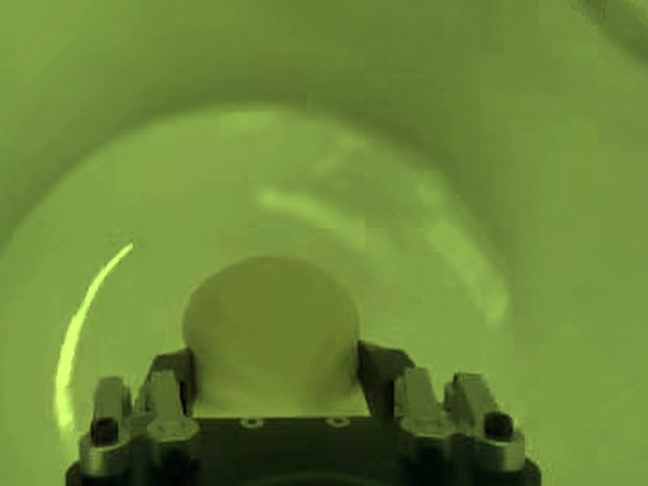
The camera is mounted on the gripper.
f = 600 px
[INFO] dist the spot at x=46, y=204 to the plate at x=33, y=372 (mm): 96
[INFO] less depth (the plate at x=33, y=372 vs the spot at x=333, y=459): spot at x=333, y=459
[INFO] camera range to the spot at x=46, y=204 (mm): 294
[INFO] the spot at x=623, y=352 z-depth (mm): 432
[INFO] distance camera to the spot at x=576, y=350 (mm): 421
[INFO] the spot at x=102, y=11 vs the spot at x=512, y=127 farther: spot at x=512, y=127
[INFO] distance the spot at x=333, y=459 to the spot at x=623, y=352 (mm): 345
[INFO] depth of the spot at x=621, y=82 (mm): 411
